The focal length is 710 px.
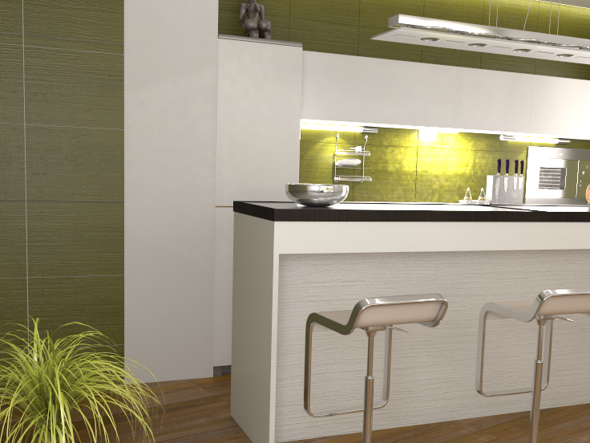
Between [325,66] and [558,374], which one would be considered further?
[325,66]

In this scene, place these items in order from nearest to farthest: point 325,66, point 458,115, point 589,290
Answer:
point 589,290, point 325,66, point 458,115

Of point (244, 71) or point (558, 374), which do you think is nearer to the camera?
point (558, 374)

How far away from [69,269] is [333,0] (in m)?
2.55

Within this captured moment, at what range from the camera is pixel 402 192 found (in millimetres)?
5322

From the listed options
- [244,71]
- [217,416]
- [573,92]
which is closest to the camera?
[217,416]

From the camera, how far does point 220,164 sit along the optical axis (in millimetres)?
4350

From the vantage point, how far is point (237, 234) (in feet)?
11.9

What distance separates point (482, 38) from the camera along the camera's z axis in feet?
11.7

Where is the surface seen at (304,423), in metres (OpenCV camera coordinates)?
(0.04, 0.98, 3.42)

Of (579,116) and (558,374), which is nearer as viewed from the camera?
(558,374)

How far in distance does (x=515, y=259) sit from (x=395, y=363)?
0.87 m

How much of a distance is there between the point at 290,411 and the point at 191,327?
1.18 metres

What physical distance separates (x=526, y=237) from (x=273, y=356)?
143 cm

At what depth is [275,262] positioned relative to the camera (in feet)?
10.1

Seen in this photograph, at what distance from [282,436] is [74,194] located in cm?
180

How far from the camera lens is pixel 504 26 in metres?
5.52

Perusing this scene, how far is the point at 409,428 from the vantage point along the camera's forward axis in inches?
142

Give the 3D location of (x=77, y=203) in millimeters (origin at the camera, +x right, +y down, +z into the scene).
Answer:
(-1222, -99, 4082)

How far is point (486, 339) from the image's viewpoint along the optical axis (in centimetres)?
375

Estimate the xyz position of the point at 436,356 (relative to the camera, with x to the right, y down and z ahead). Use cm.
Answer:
(74, 71, 365)

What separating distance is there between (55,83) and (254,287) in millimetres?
1671

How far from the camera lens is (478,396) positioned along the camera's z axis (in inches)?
148
